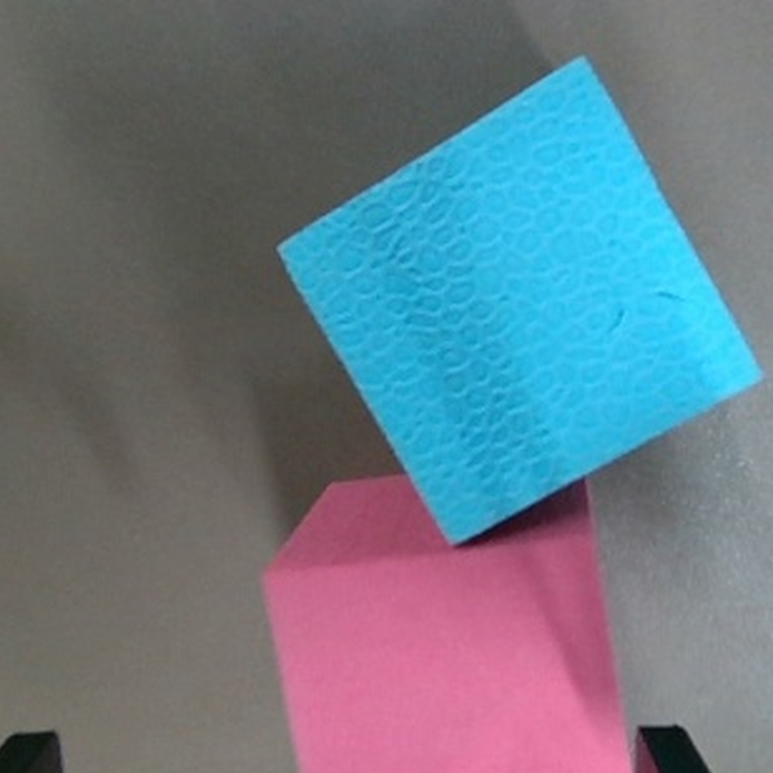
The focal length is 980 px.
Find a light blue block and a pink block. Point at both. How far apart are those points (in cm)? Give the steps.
Light blue block: pixel (525, 319), depth ≈ 15.6 cm
Pink block: pixel (447, 671), depth ≈ 17.0 cm
Offset across the image ≈ 6.2 cm
Depth offset = 17.0 − 15.6 = 1.4 cm
Straight-line distance = √(offset across the image² + depth offset²) = √(6.2² + 1.4²) = 6.4 cm
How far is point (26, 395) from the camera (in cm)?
23.4
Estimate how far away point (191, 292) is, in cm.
22.5
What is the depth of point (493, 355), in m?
0.157
